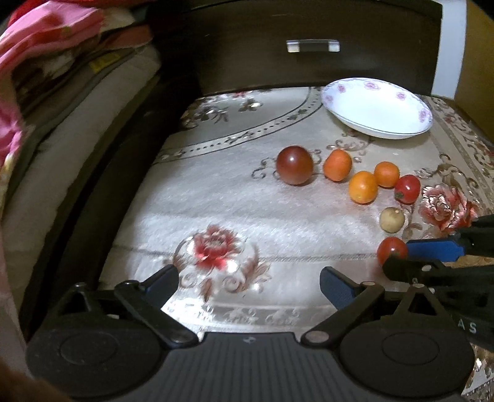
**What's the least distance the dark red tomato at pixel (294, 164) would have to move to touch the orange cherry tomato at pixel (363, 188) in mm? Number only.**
40

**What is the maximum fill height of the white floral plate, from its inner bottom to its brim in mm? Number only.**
30

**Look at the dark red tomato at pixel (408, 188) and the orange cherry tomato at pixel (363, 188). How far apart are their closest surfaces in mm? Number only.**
22

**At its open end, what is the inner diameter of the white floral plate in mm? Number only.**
158

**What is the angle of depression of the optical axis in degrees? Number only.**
49

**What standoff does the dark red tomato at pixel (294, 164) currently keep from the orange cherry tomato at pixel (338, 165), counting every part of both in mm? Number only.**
13

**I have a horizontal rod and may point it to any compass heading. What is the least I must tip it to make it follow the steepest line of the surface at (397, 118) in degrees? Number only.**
8

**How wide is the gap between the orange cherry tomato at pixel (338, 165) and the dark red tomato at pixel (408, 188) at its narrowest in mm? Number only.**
52

